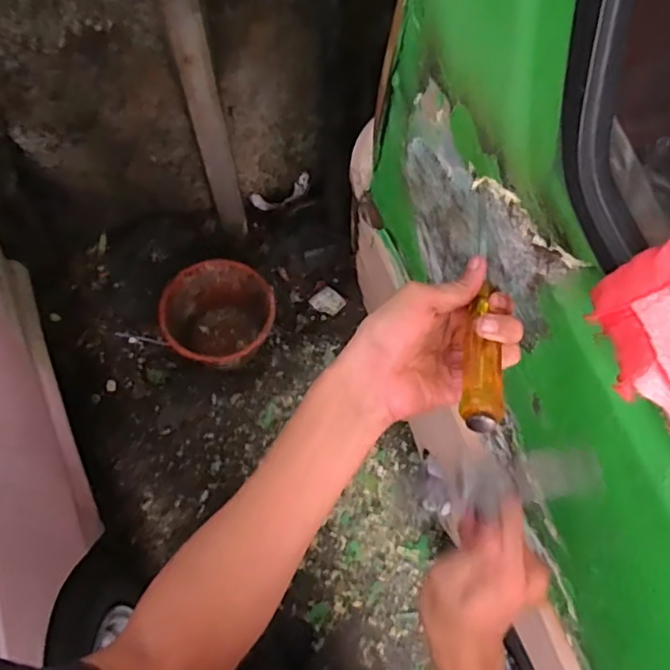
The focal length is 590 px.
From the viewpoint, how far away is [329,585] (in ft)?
4.42

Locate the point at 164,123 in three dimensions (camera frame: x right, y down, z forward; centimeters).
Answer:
(-40.7, -50.5, 139.6)

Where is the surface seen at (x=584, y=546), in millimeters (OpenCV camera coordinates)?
(221, 188, 519)

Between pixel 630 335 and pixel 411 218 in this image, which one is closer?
pixel 630 335

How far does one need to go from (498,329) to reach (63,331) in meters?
1.49

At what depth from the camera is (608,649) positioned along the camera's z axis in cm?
54.8

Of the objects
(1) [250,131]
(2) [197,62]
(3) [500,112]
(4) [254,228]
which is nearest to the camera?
(3) [500,112]

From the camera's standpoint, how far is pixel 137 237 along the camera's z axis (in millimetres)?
1584

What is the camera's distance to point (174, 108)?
53.49 inches

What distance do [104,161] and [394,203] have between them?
3.438 feet

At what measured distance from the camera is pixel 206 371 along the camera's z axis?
4.998 ft

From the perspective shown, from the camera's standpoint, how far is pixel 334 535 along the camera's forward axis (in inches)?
54.64

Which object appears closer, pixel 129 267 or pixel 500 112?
pixel 500 112

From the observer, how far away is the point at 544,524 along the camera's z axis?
588mm

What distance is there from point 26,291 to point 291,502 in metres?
1.00

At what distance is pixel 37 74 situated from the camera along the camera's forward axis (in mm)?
1160

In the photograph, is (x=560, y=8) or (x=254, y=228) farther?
(x=254, y=228)

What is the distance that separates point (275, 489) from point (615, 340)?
9.34 inches

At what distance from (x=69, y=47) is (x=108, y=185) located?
0.45 m

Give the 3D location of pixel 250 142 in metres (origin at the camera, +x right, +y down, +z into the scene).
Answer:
(-0.224, -0.512, 1.553)

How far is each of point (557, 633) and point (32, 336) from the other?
102.7 centimetres

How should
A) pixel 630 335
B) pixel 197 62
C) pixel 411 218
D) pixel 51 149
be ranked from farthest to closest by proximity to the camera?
pixel 51 149
pixel 197 62
pixel 411 218
pixel 630 335

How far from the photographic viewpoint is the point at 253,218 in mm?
1732
